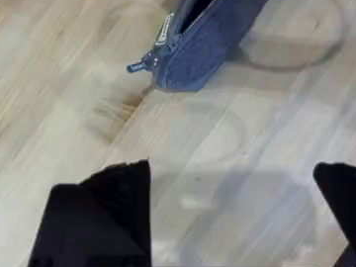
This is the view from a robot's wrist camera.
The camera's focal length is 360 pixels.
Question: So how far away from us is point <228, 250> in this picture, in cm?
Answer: It's 41.6 centimeters away.

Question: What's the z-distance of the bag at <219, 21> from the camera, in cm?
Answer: Maybe 37.7 centimeters.

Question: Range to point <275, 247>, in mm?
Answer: 414 millimeters from the camera.

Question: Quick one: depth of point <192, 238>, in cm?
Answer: Roughly 42.0 centimeters from the viewpoint.

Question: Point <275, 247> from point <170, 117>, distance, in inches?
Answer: My estimate is 7.6 inches.

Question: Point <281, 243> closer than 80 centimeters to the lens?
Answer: Yes

